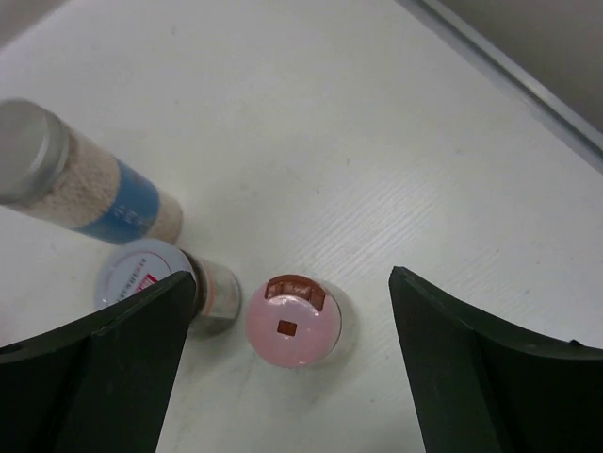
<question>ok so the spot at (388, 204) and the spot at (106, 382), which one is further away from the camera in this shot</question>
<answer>spot at (388, 204)</answer>
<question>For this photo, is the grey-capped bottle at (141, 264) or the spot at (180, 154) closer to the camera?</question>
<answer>grey-capped bottle at (141, 264)</answer>
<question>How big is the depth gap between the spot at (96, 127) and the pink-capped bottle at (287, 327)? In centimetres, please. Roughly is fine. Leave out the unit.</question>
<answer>18</answer>
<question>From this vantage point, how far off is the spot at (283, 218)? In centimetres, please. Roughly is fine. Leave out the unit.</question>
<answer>32</answer>
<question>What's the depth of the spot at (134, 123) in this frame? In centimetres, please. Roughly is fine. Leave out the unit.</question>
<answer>38</answer>
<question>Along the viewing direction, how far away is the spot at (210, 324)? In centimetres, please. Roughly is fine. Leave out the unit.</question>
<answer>26</answer>
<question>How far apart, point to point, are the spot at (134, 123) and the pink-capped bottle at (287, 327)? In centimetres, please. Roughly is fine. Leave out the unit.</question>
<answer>29</answer>
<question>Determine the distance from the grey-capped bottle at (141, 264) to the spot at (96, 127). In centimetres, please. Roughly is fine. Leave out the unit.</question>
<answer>24</answer>
